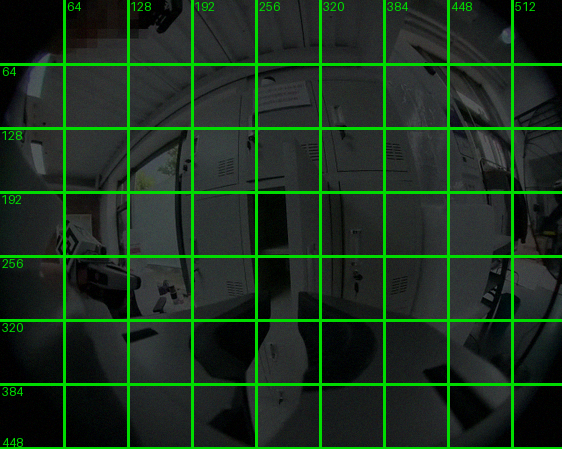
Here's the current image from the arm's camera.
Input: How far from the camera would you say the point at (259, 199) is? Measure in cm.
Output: 50.4
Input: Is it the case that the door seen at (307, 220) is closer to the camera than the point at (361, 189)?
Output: yes
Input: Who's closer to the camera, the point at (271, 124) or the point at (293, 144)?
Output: point at (293, 144)
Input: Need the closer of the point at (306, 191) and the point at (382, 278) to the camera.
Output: point at (306, 191)
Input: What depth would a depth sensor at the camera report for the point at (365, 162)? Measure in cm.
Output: 35.2
